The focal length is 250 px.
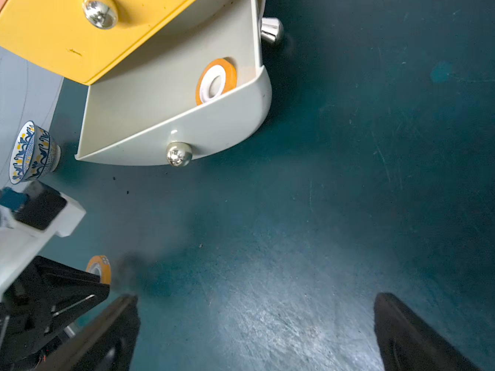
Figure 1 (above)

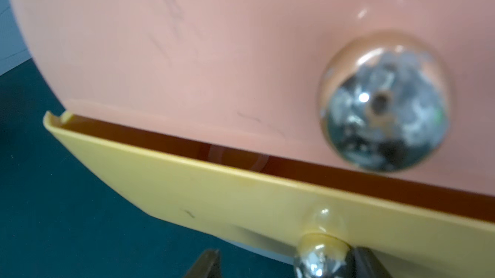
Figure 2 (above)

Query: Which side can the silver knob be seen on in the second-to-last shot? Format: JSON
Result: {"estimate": "left"}
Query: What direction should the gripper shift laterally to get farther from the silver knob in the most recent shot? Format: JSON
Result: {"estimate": "left"}
